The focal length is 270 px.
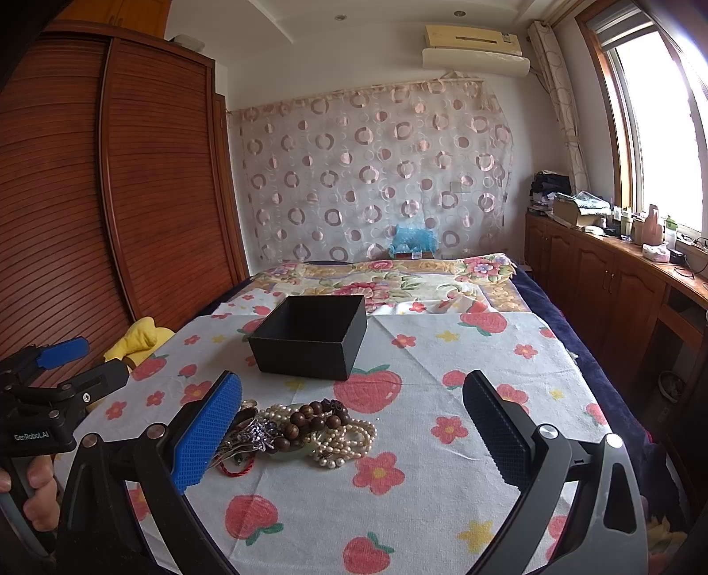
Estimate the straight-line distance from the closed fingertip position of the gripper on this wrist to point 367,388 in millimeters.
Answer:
191

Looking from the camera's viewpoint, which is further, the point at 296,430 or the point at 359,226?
the point at 359,226

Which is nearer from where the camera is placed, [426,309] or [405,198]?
[426,309]

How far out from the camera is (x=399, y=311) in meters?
1.037

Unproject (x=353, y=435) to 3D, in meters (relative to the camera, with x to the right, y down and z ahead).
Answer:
(0.001, 0.134, 0.242)

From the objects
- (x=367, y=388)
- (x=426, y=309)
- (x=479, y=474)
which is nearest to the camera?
(x=479, y=474)

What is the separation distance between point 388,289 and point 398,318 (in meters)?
0.837

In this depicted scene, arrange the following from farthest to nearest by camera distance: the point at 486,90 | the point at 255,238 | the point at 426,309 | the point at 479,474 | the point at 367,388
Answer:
the point at 255,238 > the point at 486,90 > the point at 426,309 > the point at 367,388 > the point at 479,474

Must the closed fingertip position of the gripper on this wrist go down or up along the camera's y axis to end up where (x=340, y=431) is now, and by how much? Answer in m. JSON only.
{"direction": "down", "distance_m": 0.091}

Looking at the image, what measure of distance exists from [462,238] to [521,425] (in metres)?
2.227

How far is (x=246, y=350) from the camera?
1.333 ft

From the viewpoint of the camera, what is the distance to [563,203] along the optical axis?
1.293 meters

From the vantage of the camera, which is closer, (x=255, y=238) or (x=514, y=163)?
(x=514, y=163)

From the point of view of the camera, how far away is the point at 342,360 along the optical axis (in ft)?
1.009

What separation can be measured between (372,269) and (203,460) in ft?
4.802

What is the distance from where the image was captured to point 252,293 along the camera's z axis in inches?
49.15

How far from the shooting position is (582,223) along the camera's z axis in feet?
3.837

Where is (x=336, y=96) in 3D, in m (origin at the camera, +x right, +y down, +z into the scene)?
(-0.137, -1.640, 1.771)

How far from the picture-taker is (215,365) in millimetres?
376

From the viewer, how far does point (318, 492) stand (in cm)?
18.8

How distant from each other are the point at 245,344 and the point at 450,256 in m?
2.017

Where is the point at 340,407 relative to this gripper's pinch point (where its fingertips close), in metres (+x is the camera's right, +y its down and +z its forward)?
(-0.014, 0.071, 0.125)

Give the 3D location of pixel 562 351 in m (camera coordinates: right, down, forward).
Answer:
(0.294, 0.075, 0.294)

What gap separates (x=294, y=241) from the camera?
234.8cm

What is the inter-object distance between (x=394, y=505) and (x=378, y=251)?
2.180 meters

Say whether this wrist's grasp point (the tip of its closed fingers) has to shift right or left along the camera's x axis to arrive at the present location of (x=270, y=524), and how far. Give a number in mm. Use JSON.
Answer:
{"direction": "left", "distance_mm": 68}

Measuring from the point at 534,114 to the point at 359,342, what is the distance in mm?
2444
